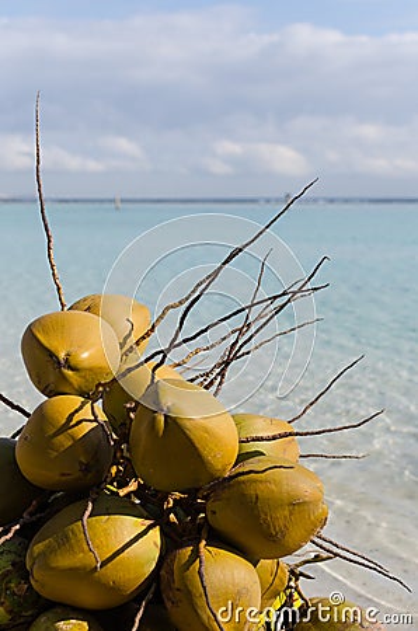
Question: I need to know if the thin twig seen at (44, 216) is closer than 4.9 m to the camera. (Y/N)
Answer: Y

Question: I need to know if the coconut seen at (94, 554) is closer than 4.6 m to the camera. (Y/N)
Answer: Y

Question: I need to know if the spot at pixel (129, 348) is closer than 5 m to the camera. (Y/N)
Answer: Y

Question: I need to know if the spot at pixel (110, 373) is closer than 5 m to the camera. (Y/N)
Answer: Y

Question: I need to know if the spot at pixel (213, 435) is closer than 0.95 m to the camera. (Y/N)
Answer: N

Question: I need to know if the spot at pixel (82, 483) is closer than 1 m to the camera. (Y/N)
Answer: N

